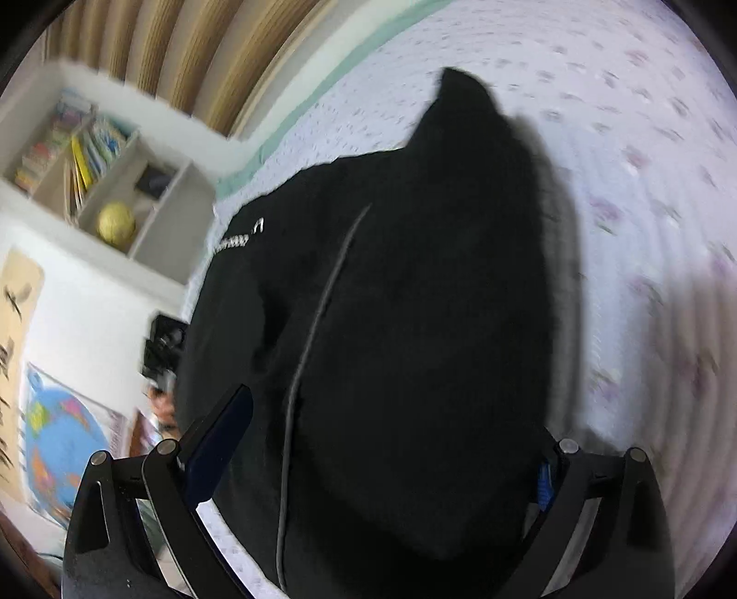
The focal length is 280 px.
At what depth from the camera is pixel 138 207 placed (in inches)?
36.43

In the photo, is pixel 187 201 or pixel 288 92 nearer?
pixel 288 92

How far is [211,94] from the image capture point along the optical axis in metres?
0.63

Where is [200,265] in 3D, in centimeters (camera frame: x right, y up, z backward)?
(-73.7, 17.8, -104.6)

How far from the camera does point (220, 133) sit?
0.81 metres

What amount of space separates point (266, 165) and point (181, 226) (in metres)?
0.66

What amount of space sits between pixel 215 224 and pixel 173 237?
0.23 m

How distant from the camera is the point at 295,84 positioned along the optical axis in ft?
2.07

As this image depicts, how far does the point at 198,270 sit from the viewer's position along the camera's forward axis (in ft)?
3.40

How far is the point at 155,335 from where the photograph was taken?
38.0 cm

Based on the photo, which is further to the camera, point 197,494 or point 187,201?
point 187,201

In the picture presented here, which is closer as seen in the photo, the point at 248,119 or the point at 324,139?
the point at 324,139

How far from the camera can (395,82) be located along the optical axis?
297mm

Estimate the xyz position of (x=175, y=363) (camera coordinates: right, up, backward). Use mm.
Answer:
(-340, -98, -397)

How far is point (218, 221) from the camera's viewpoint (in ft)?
3.47

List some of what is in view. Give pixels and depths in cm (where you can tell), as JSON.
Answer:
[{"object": "yellow ball", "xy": [116, 222]}, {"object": "quilt", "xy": [645, 161]}, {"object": "white shelf", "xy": [161, 240], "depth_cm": 98.4}]

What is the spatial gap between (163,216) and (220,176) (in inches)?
13.27
